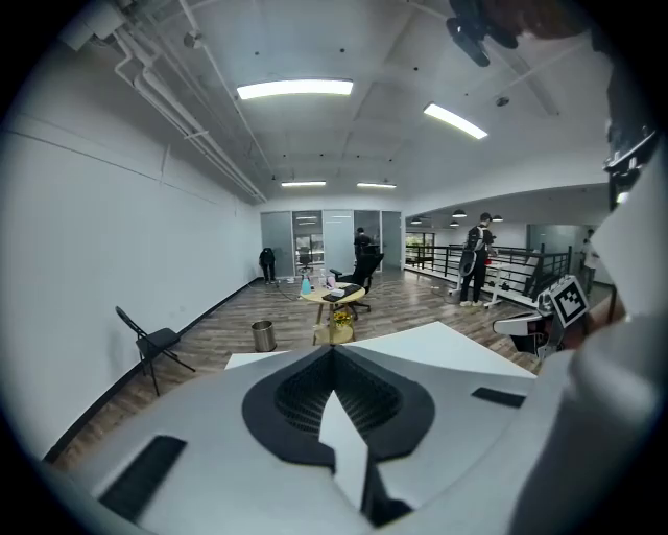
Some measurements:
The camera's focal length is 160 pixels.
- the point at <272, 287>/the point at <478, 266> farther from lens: point at <272, 287>
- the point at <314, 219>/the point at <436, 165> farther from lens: point at <314, 219>
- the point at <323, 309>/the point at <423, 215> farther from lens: point at <423, 215>
